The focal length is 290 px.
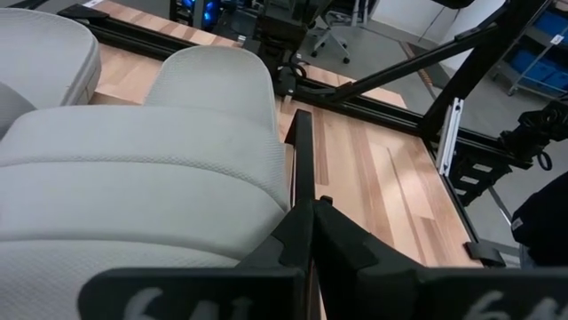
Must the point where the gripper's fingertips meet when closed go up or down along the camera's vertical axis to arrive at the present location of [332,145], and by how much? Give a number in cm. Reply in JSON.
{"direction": "up", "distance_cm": 4.5}

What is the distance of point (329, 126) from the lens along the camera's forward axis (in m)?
0.468

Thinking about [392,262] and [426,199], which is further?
[426,199]

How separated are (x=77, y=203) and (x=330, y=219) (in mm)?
73

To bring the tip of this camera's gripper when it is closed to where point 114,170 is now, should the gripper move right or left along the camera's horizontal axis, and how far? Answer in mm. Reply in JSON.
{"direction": "left", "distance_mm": 62}

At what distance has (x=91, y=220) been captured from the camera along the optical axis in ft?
0.259

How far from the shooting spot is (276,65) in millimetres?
491

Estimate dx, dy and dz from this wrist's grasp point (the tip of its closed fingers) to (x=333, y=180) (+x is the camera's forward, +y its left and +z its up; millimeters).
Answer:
(280, -54, -6)

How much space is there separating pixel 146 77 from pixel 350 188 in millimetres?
331

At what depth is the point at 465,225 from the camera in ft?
1.344

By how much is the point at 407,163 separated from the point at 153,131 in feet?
1.456

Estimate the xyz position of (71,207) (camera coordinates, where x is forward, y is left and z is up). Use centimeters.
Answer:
(8.0, 6.1, -1.3)

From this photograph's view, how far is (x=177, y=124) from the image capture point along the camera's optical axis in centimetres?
9.8

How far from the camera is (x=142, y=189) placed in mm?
85

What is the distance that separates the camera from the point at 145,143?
0.303 ft

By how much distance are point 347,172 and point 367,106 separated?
177 millimetres

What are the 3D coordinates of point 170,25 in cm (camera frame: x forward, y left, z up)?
(53.1, 21.4, 25.5)

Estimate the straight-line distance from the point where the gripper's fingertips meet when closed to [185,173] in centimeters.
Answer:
4.8

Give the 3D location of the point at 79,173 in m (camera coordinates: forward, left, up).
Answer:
(0.086, 0.062, -0.003)

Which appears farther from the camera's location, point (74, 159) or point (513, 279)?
point (74, 159)

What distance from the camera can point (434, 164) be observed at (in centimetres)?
48.5

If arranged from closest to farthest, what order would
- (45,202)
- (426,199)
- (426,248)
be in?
(45,202) → (426,248) → (426,199)

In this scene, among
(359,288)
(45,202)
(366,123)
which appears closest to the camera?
(359,288)

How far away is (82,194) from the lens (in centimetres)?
8.2

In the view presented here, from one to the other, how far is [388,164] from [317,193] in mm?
149

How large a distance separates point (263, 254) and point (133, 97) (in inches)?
15.34

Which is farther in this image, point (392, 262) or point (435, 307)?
point (392, 262)
